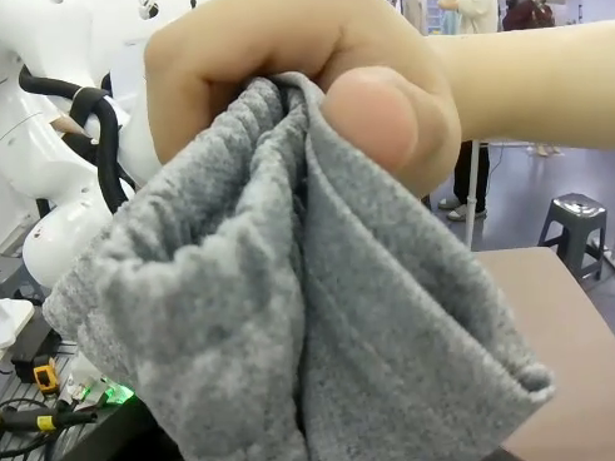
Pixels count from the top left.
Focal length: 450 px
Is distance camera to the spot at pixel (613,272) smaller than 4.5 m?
yes

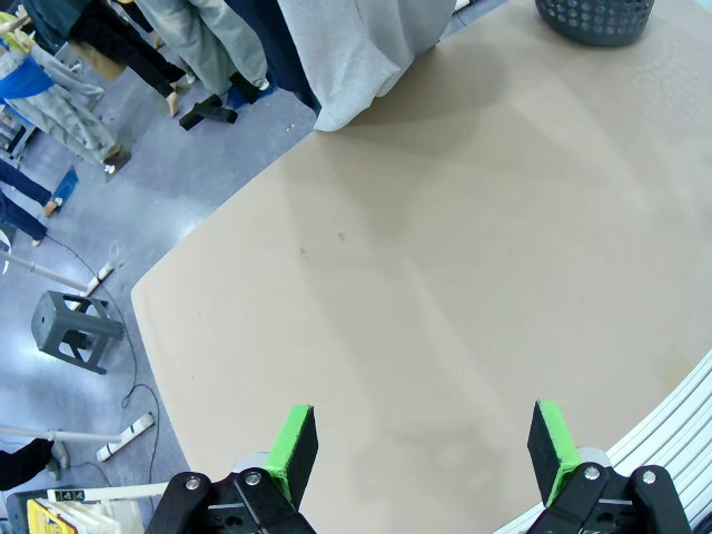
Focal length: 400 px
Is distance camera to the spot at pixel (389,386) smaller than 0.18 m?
no

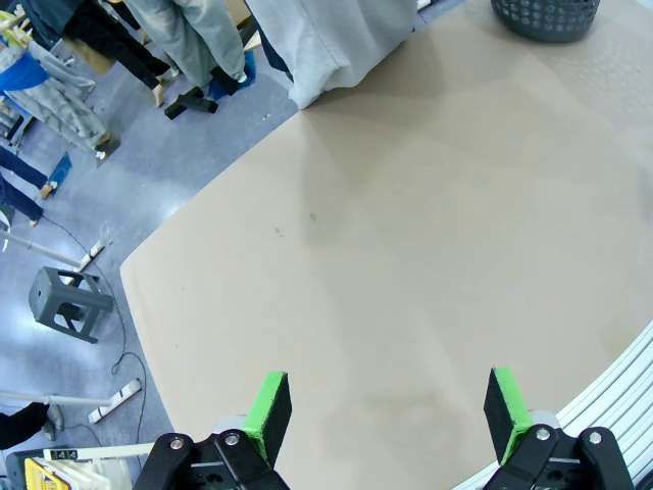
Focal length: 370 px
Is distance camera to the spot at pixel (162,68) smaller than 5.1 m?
yes

